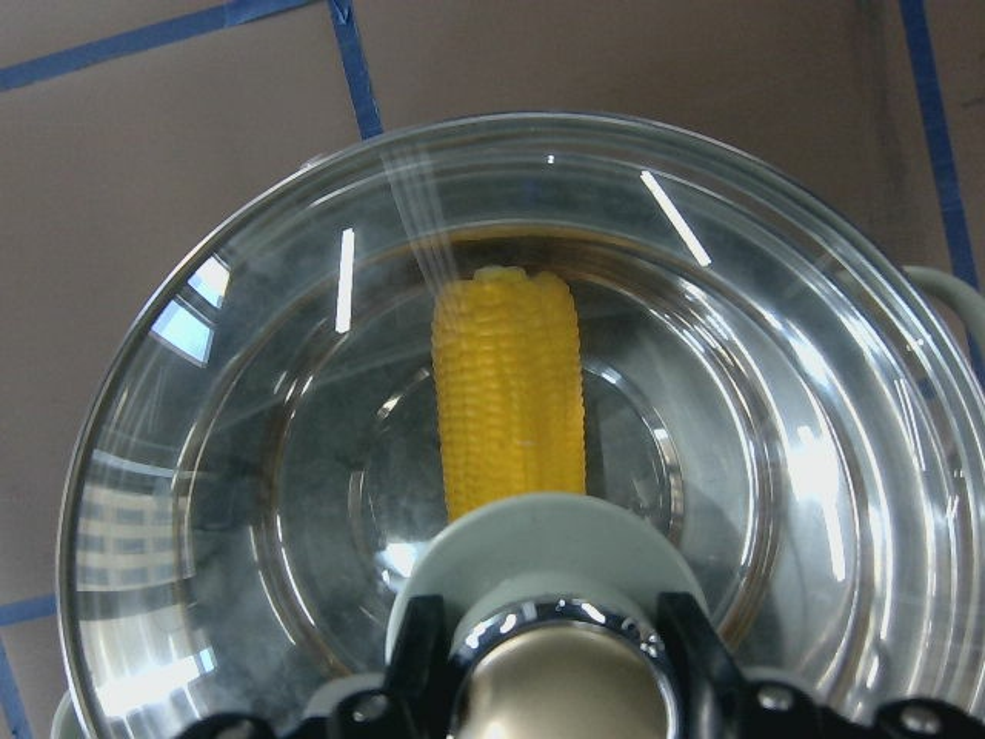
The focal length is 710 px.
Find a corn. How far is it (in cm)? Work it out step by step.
Position in the image: (504, 334)
Edge pixels: (437, 396), (580, 383)
Size in the image = sqrt((580 - 437)^2 + (396 - 383)^2) = 144 px
Physical size ≈ 4.8 cm
Distance = focal length * physical size / size in the image = 710 * 4.8 / 144 = 23.7 cm
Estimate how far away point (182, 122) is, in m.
0.315
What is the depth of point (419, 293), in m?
0.252
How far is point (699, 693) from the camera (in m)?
0.125
